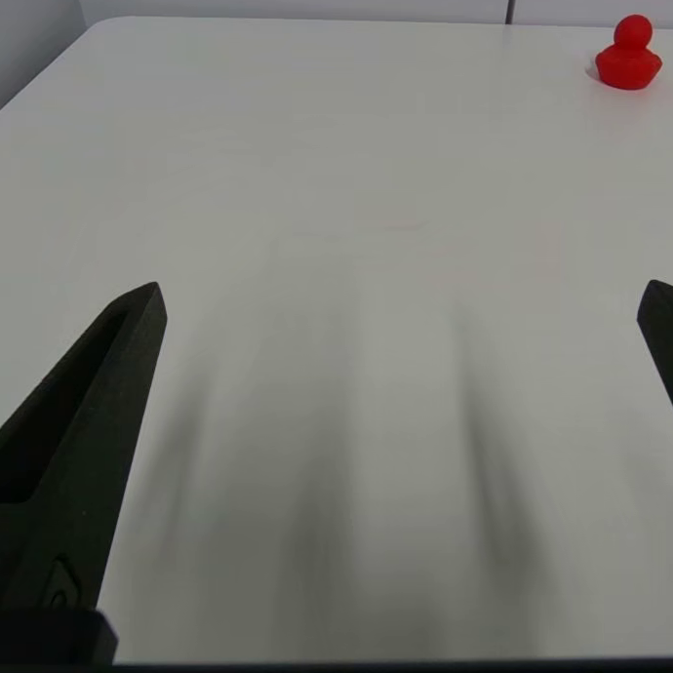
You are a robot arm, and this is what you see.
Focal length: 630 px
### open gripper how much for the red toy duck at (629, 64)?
Somewhere near 0.038 m.

